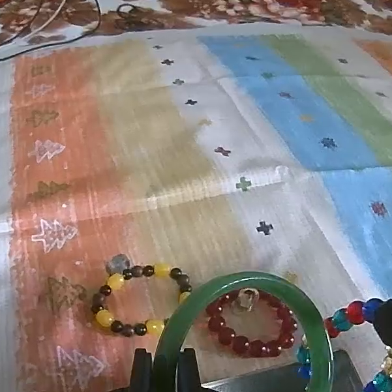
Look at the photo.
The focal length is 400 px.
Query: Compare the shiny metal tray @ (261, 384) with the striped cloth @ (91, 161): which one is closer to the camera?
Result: shiny metal tray
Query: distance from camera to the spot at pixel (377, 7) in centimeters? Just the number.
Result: 90.6
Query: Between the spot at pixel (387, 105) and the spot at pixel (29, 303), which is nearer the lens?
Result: spot at pixel (29, 303)
